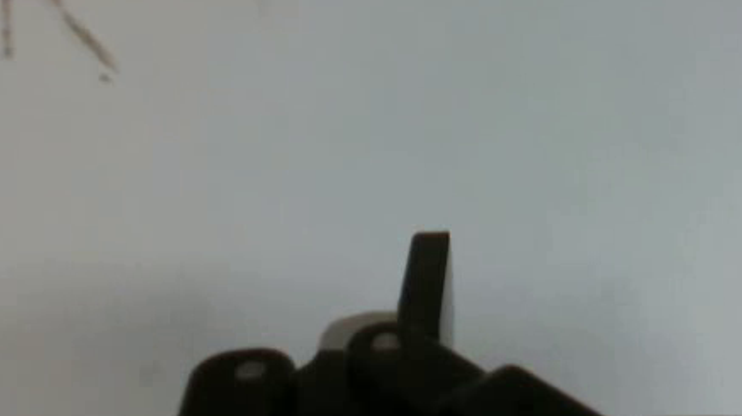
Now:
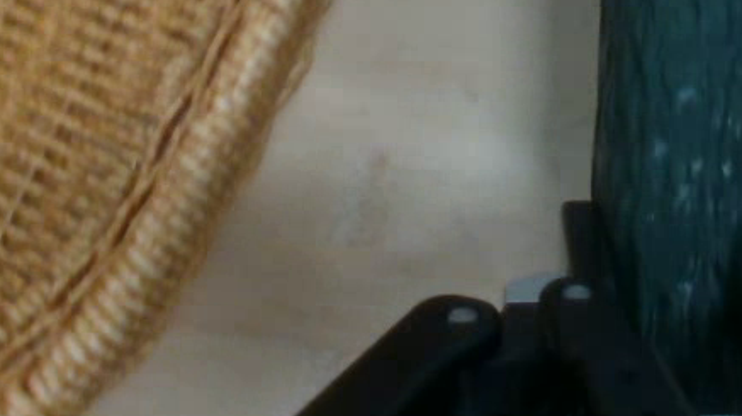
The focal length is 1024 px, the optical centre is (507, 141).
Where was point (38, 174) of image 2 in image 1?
out of view
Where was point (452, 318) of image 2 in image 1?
on the gripper
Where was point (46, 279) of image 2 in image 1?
out of view
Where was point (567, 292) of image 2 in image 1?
on the gripper
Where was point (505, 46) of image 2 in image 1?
out of view
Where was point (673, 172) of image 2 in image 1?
out of view
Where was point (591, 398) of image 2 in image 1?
on the gripper
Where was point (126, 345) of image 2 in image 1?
out of view
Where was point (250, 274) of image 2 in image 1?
out of view
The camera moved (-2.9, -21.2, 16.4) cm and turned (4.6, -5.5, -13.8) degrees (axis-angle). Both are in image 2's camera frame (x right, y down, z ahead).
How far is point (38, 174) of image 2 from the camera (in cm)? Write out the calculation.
Match in image 1: out of view, so can't triangulate
Depth by eye: about 24.9 cm
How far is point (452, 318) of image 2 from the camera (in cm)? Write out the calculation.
Match in image 1: it moves with the camera, so can't triangulate
Depth by eye: about 14.4 cm
